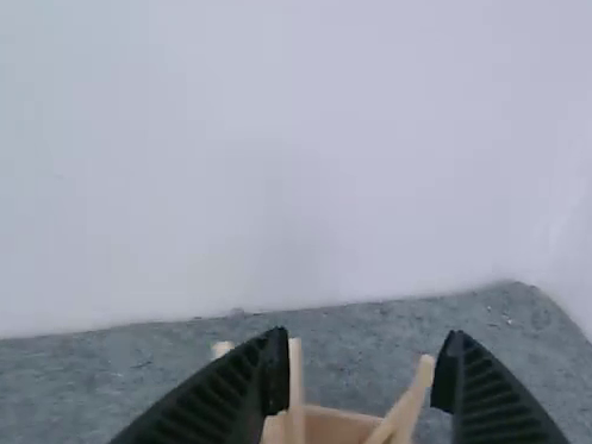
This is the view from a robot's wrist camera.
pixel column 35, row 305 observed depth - 446 mm
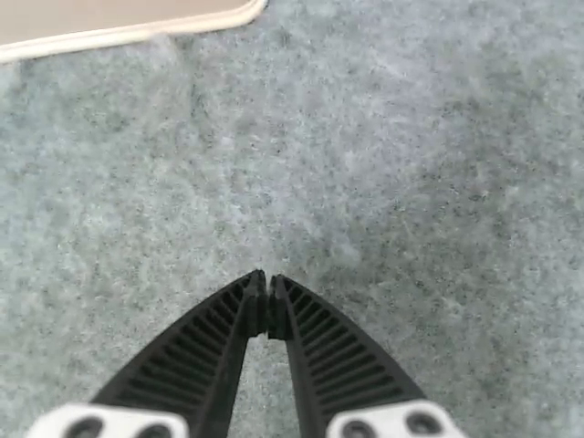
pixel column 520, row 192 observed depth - 165 mm
